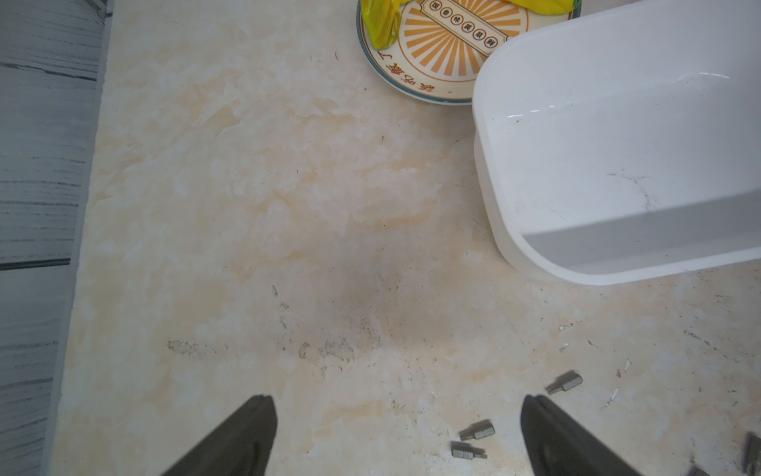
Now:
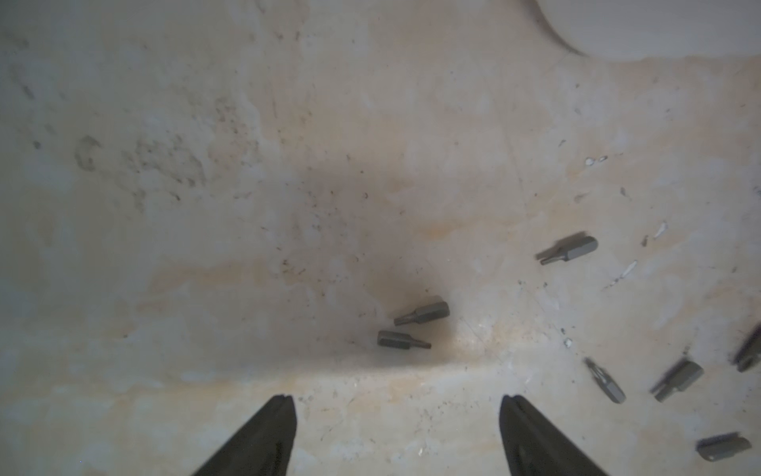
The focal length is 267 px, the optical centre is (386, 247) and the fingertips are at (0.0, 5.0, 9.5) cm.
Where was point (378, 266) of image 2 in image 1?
[446, 401]
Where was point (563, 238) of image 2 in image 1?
[560, 375]
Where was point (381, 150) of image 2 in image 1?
[441, 334]
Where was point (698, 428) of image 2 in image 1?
out of view
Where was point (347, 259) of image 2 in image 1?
[428, 397]
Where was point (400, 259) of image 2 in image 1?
[458, 396]
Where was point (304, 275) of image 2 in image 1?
[404, 409]
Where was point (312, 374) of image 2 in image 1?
out of view
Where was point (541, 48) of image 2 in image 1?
[515, 275]
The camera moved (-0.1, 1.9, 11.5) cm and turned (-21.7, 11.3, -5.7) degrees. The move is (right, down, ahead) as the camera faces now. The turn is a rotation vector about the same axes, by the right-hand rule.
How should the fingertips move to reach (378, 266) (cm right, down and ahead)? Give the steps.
Same point in image 1: (446, 401)
Lens distortion: small, but non-square pixels can throw off triangulation
Estimated depth ≈ 11.7 cm
Right of the camera = (x - centre x) · depth / focal length = (378 - 386) · 11.7 / 267 = -0.4 cm
Down from the camera = (y - centre y) · depth / focal length = (266 - 247) · 11.7 / 267 = 0.8 cm
Offset = (right, down, depth) - fingertips = (-0.4, 0.8, 11.7) - (0.0, 5.0, 9.5) = (-0.4, -4.2, 2.2) cm
Between the fingers? no
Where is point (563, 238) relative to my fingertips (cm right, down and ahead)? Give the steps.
Same point in image 1: (560, 375)
Lens distortion: small
With the camera's turn undone = (560, 375) rotated by (21.7, -11.3, 5.7) degrees = (474, 270)
Parallax in x = 474 - 563 = -89 px
Pixels from centre = 474 - 386 = 88 px
Depth = (focal length · move right - pixels from centre · move ahead) / parallax = (267 · (-0.1) - 88 · 11.5) / (-89) = (-26.7 - 1012) / (-89) = -1038.7 / (-89) = 11.7 cm
Right of the camera = (x - centre x) · depth / focal length = (563 - 386) · 11.7 / 267 = 7.8 cm
Down from the camera = (y - centre y) · depth / focal length = (238 - 247) · 11.7 / 267 = -0.4 cm
Offset = (right, down, depth) - fingertips = (7.8, -0.4, 11.7) - (0.0, 5.0, 9.5) = (7.8, -5.4, 2.2) cm
Between the fingers? no
